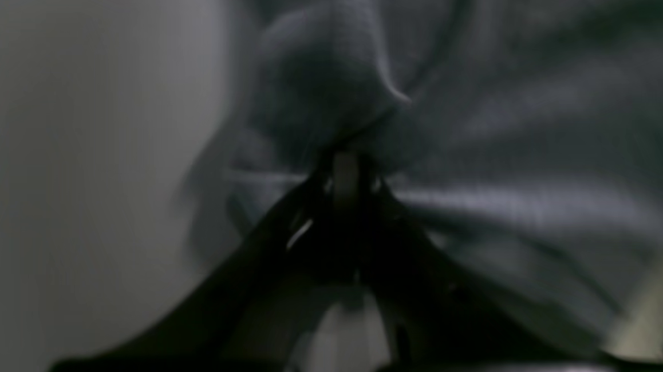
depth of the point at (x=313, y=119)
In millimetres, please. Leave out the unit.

113

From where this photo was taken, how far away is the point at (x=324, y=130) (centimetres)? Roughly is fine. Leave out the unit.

11

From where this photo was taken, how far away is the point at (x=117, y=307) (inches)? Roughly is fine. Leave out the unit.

4

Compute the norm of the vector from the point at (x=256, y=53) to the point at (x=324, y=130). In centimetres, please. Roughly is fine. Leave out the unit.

3

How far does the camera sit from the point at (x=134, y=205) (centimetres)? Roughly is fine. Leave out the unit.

10

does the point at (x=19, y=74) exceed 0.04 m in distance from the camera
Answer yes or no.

yes

